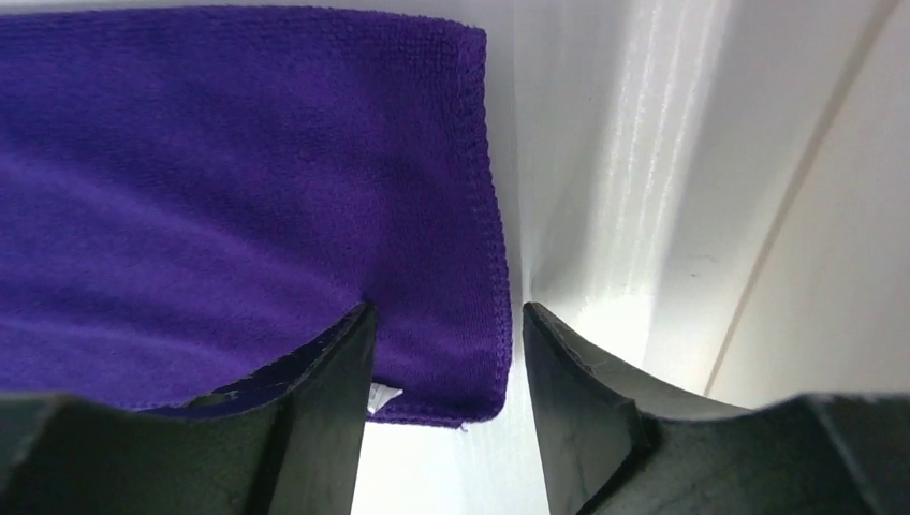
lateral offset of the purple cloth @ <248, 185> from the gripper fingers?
Left 5.5 cm.
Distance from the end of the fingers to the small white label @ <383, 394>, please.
4.5 cm.
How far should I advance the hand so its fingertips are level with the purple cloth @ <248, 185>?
1.6 cm.
